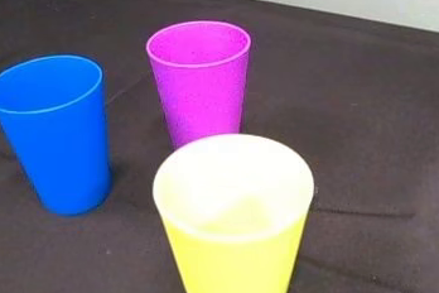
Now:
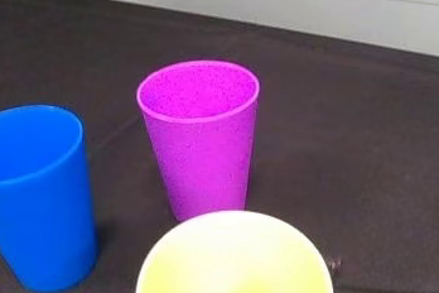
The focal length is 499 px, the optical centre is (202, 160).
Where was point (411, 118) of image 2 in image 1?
[386, 79]
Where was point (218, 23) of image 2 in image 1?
out of view
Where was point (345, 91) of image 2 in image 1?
[328, 56]
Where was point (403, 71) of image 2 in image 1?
[381, 40]
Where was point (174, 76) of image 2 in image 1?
[178, 33]
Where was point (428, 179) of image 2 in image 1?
[396, 128]
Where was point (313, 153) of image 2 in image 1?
[298, 107]
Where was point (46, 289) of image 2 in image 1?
[68, 212]
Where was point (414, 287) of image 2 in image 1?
[378, 209]
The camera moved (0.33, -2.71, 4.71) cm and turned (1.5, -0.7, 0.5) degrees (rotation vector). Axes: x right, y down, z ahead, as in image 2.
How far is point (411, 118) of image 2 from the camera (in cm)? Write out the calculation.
In image 1: (386, 79)
Lens distortion: small
With the camera's turn undone = (386, 79) rotated by (-1.5, 0.7, -0.5) degrees = (392, 90)
Parallax in y = 90 - 118 = -28 px
Pixels from centre = 90 - 160 = -70 px
Depth = (focal length * move down - pixels from centre * move ahead) / parallax = (499 * (-2.71) - (-70) * 4.71) / (-28) = (-1352.29 - (-329.7)) / (-28) = -1022.59 / (-28) = 36.5 cm
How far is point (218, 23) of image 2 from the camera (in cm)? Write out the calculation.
In image 1: out of view, so can't triangulate
Depth by eye: about 54.3 cm
